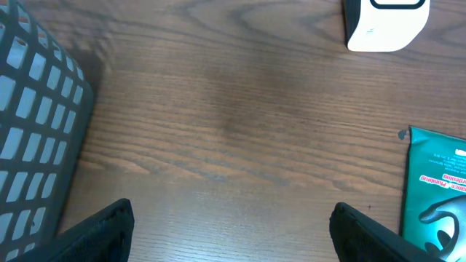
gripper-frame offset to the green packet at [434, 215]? The fingertips will meet the green packet at [434, 215] after a gripper-frame move of 244 mm to the right, 146 mm down and 142 mm forward.
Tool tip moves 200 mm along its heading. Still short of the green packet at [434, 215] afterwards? No
